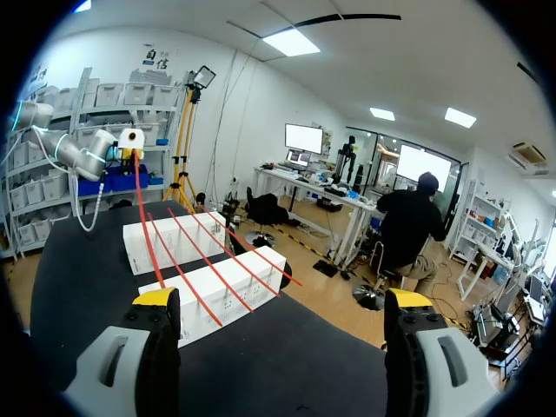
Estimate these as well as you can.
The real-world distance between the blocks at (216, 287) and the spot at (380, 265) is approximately 1.38 metres.
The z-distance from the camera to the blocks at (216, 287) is 0.25 metres.
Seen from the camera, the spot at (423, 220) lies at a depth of 1.05 metres.
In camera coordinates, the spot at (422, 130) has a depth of 3.37 metres.
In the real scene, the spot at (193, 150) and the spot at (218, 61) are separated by 1.44 metres, point to point.
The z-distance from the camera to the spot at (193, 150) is 2.28 metres.
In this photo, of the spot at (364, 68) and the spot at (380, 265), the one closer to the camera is the spot at (380, 265).
